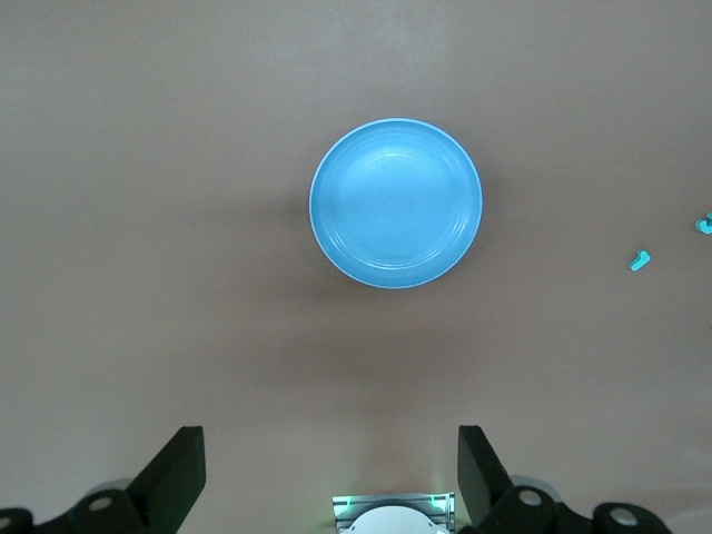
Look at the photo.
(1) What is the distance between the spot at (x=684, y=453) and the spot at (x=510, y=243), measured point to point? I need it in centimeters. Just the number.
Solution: 44.5
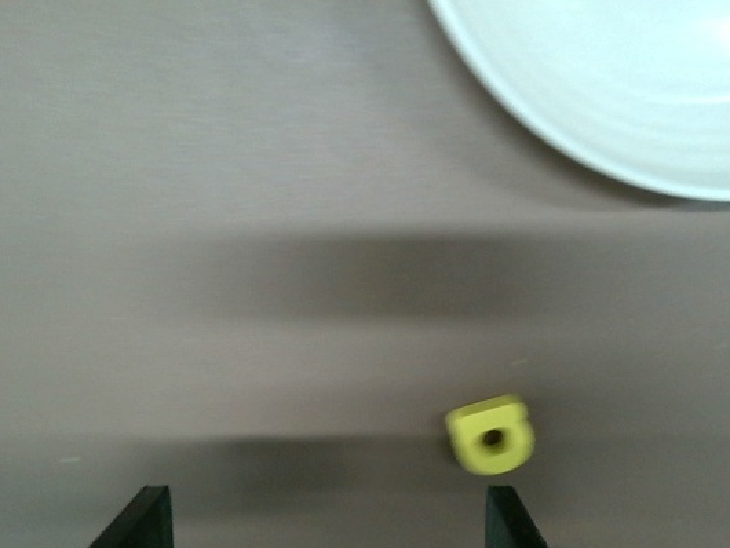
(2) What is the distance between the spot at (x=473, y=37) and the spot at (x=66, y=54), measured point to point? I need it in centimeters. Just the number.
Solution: 12.7
